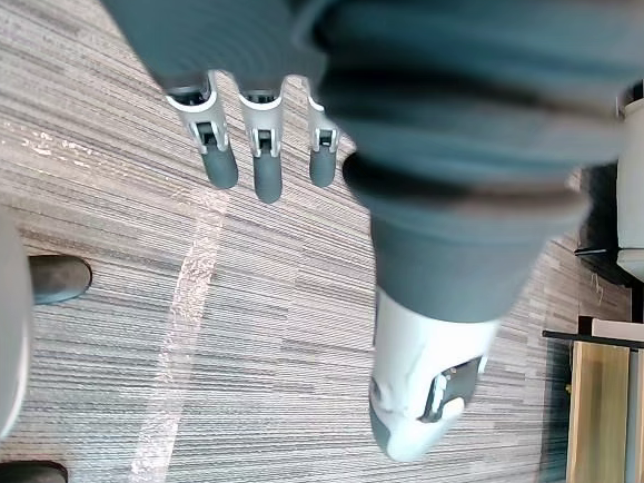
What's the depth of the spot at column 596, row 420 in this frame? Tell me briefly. Looks like 45.4 in.
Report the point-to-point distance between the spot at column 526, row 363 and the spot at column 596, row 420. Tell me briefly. About 13.2 in apart.
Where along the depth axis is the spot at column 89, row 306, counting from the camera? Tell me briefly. Around 19.6 in.
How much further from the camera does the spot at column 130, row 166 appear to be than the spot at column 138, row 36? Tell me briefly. 18.6 in, approximately.
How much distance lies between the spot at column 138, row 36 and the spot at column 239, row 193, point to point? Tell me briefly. Best guess: 23.0 in.
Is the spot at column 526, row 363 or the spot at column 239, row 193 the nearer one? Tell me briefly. The spot at column 239, row 193 is closest.
